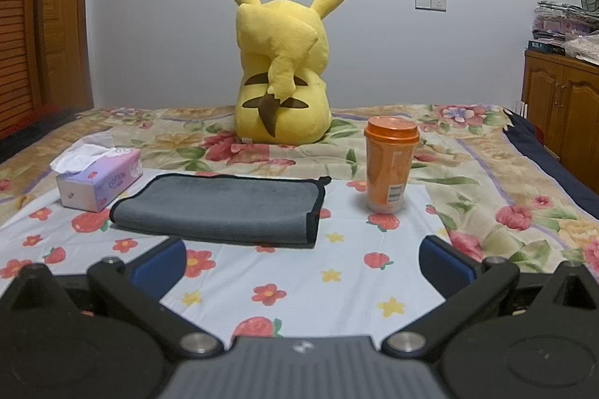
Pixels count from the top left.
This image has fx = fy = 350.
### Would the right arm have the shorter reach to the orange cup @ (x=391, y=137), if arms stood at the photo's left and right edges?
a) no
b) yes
b

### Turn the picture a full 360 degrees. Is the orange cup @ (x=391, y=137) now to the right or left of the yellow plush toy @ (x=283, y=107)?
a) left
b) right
b

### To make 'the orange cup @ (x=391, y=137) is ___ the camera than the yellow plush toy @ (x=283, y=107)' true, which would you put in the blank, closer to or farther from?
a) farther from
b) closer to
b

